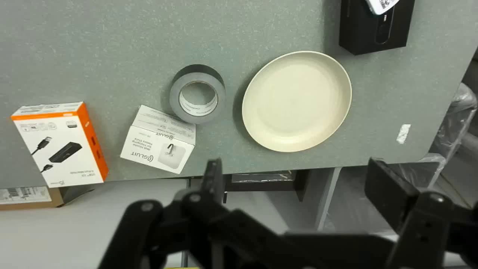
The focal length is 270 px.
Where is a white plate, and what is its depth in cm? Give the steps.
Position in the image: (297, 96)
Opposite edges: (252, 136), (341, 65)
Size in the image = √((341 − 252)² + (136 − 65)²) = 114 px
Actual size ≈ 25.0 cm
Depth = focal length × actual size / size in the image = 270 × 25.0 / 114 = 59.2 cm
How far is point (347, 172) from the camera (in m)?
1.13
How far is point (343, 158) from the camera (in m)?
0.76
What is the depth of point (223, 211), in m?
0.11
